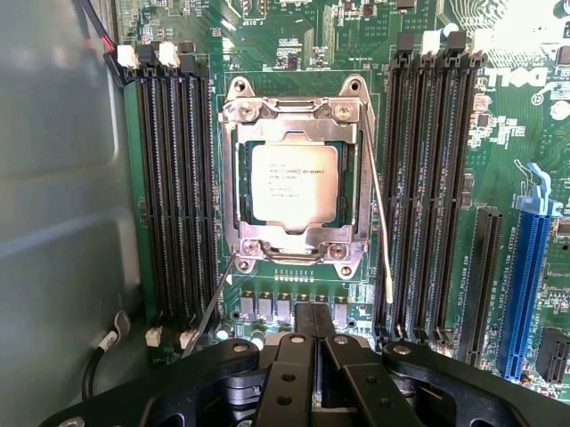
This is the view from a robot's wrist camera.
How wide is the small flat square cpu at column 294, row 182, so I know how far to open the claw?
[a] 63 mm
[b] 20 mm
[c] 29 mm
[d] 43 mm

d

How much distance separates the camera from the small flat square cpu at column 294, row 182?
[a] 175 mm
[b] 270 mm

a

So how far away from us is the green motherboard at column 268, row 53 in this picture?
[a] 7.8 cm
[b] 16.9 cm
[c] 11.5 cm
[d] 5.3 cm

b

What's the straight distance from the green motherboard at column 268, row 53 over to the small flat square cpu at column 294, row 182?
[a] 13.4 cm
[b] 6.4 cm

b

